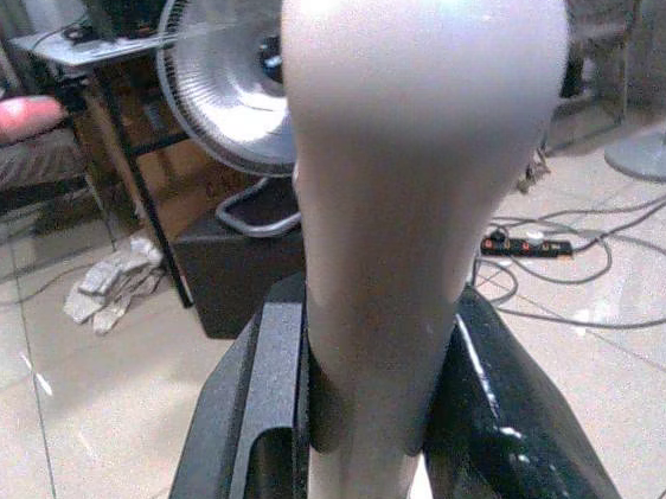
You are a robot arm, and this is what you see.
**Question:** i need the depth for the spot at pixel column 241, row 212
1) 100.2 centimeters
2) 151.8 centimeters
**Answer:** 1

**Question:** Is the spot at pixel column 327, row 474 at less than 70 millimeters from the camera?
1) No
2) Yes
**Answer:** 1

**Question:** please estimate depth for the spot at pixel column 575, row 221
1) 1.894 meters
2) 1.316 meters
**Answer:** 2

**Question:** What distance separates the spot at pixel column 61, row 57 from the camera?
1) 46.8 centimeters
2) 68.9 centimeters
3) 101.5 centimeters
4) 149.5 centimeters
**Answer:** 3

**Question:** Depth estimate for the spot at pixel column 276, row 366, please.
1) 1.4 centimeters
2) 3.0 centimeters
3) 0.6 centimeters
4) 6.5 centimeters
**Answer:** 4

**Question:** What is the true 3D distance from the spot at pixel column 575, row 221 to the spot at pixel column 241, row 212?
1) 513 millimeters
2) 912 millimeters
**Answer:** 2

